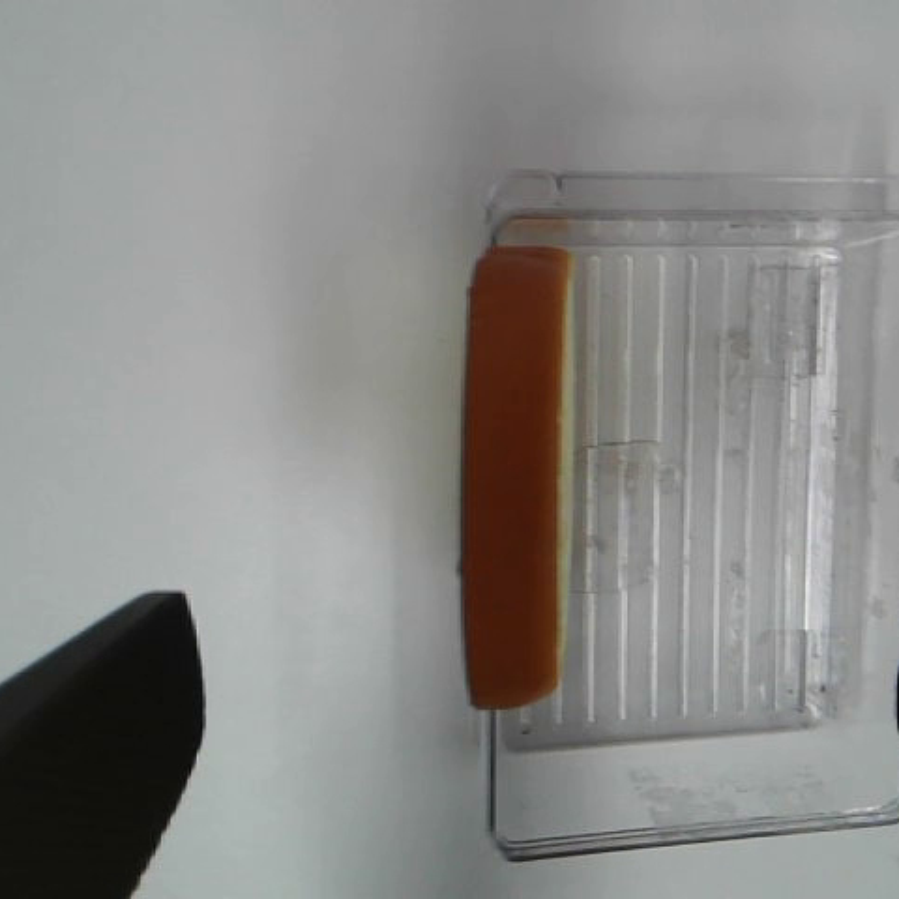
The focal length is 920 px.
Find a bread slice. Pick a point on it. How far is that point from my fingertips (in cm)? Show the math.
Where the fingertips would meet: pixel (548, 651), depth ~ 12.1 cm
Bread slice: pixel (517, 487), depth ~ 17.2 cm
Ahead = object depth - fingertip depth = 17.2 - 12.1 = 5.1 cm
Right of the fingertips ~ -0.6 cm
Down from the fingertips ~ -1.7 cm
Total distance = sqrt(ahead**2 + right**2 + down**2) = sqrt(5.1**2 + (-0.6)**2 + (-1.7)**2) = 5.4 cm
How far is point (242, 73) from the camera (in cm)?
29.1
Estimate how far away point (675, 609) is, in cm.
32.5
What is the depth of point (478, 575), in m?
0.172
